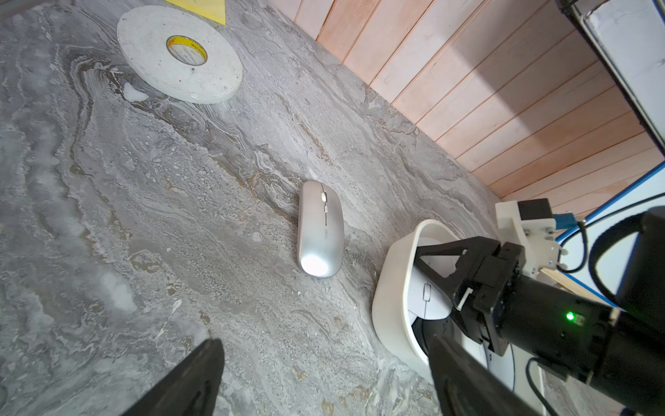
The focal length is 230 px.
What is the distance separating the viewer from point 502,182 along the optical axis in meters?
0.60

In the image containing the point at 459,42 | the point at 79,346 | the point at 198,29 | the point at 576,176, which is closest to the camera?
the point at 79,346

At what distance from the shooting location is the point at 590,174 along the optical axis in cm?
53.5

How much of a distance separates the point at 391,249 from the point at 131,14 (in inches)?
15.23

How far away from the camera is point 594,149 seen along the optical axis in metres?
0.49

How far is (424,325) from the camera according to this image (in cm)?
27.2

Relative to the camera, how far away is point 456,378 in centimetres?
7.6

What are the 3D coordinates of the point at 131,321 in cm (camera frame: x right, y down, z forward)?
(-14.3, 7.4, 17.0)

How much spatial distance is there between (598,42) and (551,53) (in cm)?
20.1

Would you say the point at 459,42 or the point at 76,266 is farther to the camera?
the point at 459,42

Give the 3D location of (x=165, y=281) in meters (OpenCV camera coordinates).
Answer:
(-0.130, 0.052, 0.189)

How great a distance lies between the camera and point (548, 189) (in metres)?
0.59

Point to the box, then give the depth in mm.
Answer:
(391, 289), 248 mm

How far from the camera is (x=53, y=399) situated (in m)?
0.14

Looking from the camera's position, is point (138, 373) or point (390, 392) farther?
point (390, 392)

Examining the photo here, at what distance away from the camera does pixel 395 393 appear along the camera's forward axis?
0.25m

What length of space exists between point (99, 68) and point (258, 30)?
22.2cm

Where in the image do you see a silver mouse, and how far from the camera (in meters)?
[321, 230], 0.254 meters

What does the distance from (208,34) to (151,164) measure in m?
0.19
